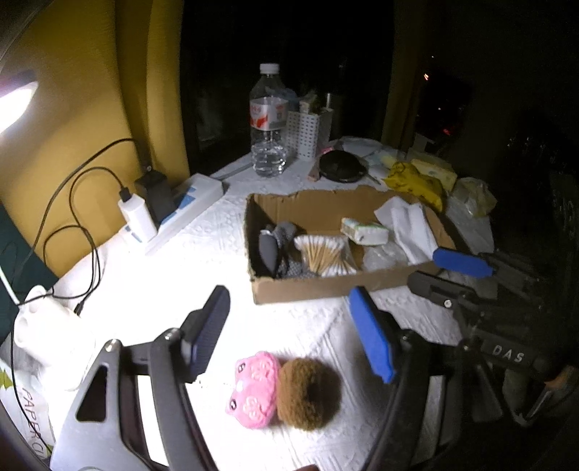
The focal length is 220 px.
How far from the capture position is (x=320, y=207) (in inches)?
11.85

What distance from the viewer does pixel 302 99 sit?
400mm

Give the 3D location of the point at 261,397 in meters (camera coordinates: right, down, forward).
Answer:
(-0.022, 0.131, 0.141)

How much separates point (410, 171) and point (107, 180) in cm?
52.0

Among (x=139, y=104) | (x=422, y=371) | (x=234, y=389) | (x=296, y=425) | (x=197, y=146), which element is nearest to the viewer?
(x=422, y=371)

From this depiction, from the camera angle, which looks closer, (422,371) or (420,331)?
(422,371)

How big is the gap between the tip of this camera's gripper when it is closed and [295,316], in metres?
0.120

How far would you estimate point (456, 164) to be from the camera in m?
1.518

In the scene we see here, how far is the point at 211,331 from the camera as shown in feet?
0.285

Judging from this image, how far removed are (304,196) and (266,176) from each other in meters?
0.171

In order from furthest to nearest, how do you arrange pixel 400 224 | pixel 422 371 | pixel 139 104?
1. pixel 400 224
2. pixel 139 104
3. pixel 422 371

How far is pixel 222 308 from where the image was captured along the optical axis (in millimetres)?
103

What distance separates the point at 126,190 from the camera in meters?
0.227

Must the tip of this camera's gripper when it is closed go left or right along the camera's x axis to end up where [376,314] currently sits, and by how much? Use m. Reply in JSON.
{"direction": "right", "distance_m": 0.040}

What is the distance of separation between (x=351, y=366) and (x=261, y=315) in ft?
0.369

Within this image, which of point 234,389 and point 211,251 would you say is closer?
point 234,389

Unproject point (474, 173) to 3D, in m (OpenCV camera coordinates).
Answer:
(1.683, -0.544, 1.427)

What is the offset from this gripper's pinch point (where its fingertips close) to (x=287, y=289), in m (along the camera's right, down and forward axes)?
(-0.001, 0.019, 0.081)

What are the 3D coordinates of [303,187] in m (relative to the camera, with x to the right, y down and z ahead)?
(0.029, -0.087, 0.414)

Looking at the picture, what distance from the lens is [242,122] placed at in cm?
54.7

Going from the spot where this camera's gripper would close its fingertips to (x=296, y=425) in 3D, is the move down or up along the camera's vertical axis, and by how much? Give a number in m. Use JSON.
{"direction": "down", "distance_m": 0.117}

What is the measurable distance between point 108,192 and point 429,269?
43.5 centimetres

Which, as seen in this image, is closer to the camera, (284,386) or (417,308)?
(284,386)

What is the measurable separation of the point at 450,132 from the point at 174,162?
1722 mm

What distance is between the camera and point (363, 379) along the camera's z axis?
18.4cm

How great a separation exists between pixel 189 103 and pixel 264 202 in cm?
25.8

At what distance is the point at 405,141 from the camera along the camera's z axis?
2.815ft
